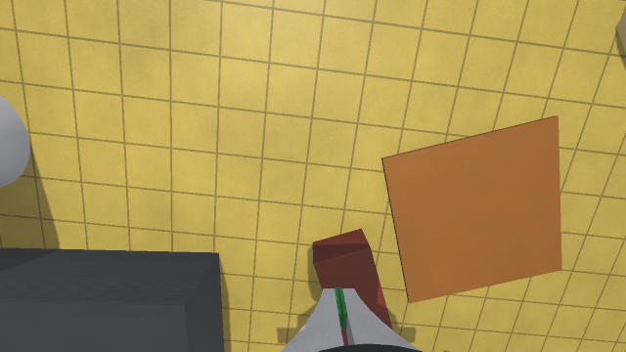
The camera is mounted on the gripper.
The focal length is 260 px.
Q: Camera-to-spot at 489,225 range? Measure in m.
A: 0.151 metres
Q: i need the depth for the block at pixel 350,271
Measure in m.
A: 0.133 metres
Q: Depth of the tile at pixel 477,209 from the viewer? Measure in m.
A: 0.149 metres
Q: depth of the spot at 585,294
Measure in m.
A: 0.167 metres
